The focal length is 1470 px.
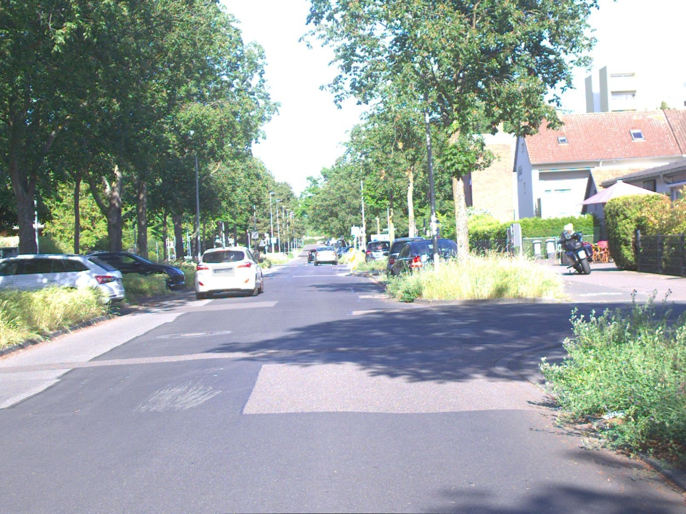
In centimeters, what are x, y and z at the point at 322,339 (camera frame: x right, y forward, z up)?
(-30, 2134, -120)

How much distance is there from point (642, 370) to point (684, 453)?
0.62 metres

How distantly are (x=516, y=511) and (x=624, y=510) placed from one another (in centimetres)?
60

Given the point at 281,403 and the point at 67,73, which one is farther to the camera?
the point at 67,73

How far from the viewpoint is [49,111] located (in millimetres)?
37104

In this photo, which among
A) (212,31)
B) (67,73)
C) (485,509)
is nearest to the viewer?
(485,509)

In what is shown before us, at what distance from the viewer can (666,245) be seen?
40267mm

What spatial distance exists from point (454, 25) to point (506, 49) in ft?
4.24

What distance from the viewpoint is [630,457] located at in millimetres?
10155

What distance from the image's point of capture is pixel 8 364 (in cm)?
2058

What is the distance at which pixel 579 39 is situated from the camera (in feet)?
114

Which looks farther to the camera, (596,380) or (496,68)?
(496,68)

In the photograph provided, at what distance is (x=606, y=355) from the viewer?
12.5 m

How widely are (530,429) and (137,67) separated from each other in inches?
1225

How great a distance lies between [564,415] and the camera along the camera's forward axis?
1257 centimetres

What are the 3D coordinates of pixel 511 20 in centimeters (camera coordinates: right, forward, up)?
(383, 3334, 533)

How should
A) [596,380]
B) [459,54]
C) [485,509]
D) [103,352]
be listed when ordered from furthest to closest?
[459,54], [103,352], [596,380], [485,509]

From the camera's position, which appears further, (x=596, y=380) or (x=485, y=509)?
(x=596, y=380)

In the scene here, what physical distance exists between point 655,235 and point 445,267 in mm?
7730

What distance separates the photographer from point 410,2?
106 feet

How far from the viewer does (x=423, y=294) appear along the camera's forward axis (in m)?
34.3

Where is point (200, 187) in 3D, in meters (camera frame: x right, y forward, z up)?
(-7.19, 74.25, 3.50)

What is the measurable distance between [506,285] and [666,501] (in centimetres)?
2313
